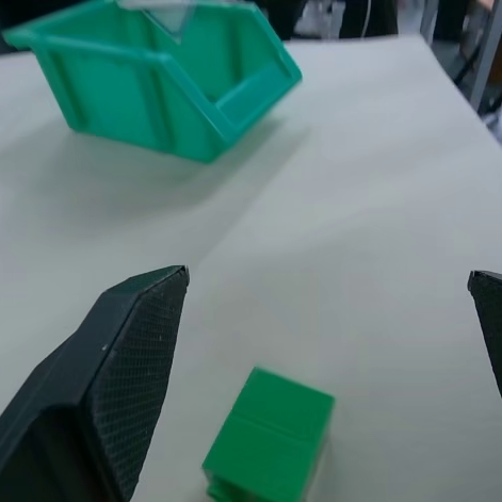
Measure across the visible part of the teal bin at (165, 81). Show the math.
Real size ≈ 20.1 cm
Edge pixels: (48, 81), (298, 81)
Size in pixels = 298 - 48 = 250 px
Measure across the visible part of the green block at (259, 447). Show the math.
Real size ≈ 3.2 cm
Edge pixels: (219, 432), (315, 468)
Size in pixels = √((315 - 219)² + (468 - 432)²) = 103 px
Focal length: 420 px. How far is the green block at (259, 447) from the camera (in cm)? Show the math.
Distance = focal length · real size / size in pixels = 420 · 3.2 / 103 = 13.0 cm
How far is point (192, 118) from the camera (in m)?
0.29
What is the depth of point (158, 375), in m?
0.08
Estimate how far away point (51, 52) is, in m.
0.30
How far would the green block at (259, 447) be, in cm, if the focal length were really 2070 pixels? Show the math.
Distance = focal length · real size / size in pixels = 2070 · 3.2 / 103 = 64.3 cm
